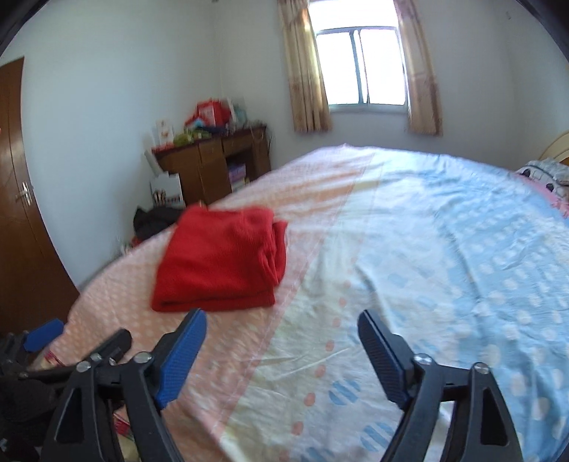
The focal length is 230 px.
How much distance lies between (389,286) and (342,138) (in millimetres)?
2248

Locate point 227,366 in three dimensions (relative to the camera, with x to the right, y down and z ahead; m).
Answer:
(-0.060, 0.140, 0.205)

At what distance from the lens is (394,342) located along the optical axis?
79 millimetres

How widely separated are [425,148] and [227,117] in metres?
2.095

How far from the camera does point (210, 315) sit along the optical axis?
0.885 ft

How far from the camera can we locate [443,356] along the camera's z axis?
16.5 centimetres

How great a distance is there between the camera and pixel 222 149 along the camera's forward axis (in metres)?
1.885

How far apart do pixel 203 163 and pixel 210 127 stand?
356 millimetres

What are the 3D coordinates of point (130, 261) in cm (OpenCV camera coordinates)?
(-31.0, 5.6, 38.5)

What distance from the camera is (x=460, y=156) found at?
1.675m

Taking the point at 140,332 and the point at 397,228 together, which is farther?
the point at 397,228

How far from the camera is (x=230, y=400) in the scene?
6.78 inches

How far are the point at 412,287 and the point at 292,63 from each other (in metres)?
2.491

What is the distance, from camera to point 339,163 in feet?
3.200

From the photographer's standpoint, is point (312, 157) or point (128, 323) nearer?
point (128, 323)

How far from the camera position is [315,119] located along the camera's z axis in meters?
2.144

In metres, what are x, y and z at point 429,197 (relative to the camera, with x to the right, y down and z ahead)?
(0.402, -0.102, 0.543)

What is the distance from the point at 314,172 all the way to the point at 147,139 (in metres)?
1.749

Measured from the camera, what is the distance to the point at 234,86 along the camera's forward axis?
238.0 cm

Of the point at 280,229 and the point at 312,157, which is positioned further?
the point at 312,157

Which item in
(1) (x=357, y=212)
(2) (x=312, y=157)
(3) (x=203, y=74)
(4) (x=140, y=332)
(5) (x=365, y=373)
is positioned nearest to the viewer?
(5) (x=365, y=373)

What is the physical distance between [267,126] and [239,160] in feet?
1.843

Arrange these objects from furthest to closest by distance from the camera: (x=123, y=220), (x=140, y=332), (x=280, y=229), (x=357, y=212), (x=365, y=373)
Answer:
(x=123, y=220)
(x=357, y=212)
(x=280, y=229)
(x=140, y=332)
(x=365, y=373)
